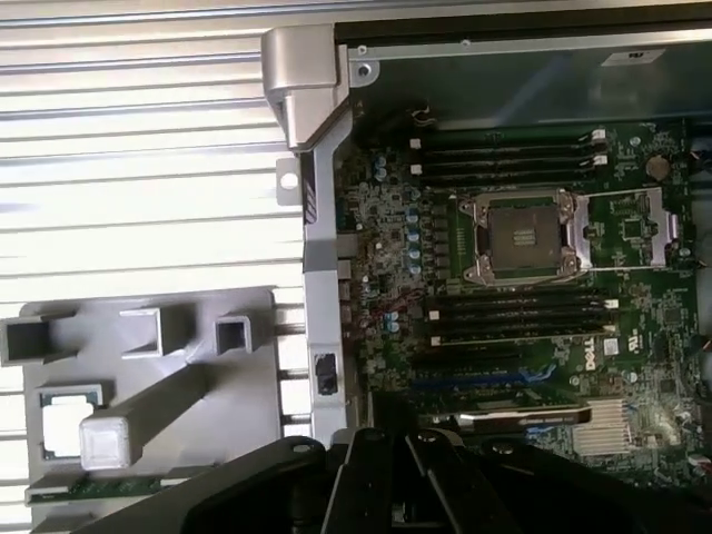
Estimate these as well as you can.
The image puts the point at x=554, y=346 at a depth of 36 cm.
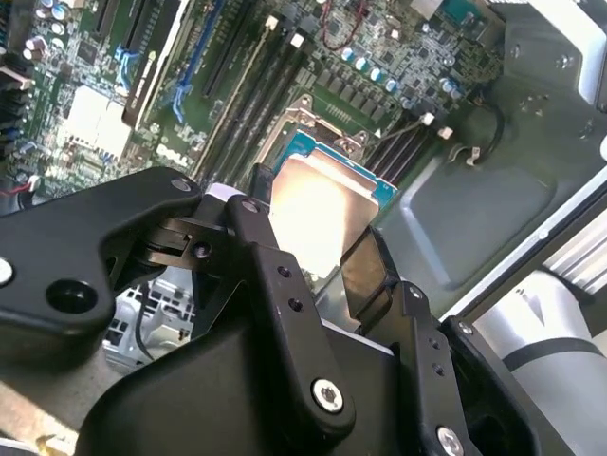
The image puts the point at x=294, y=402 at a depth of 6 cm.
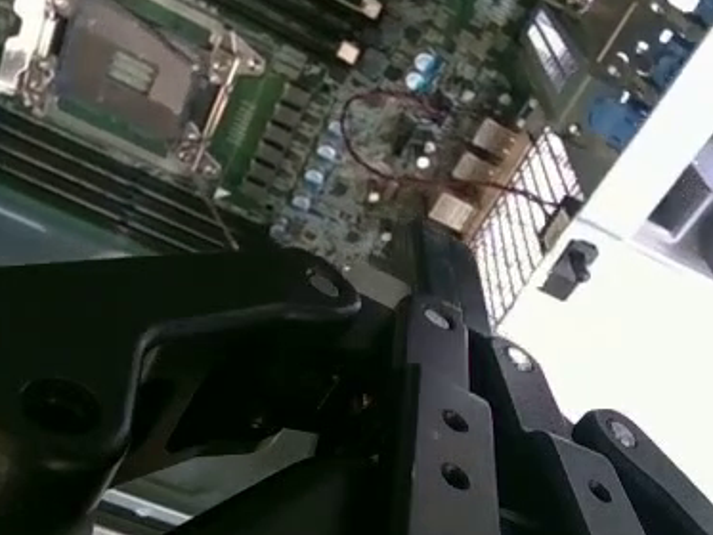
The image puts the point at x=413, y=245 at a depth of 15 cm.
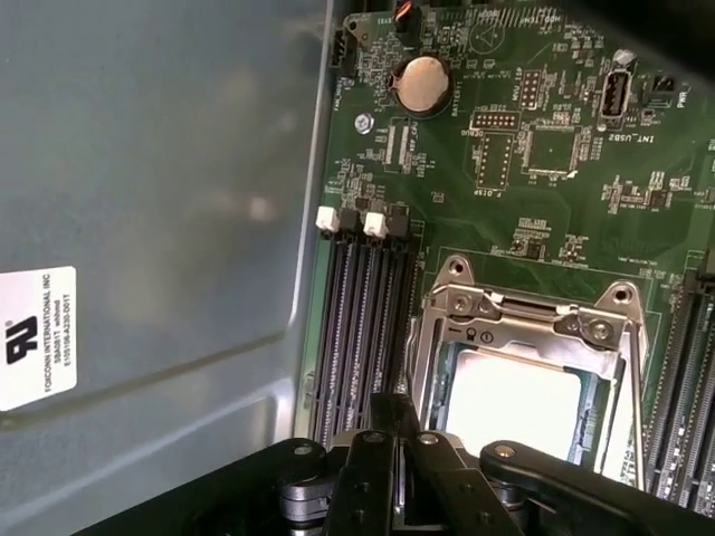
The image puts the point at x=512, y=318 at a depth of 15 cm.
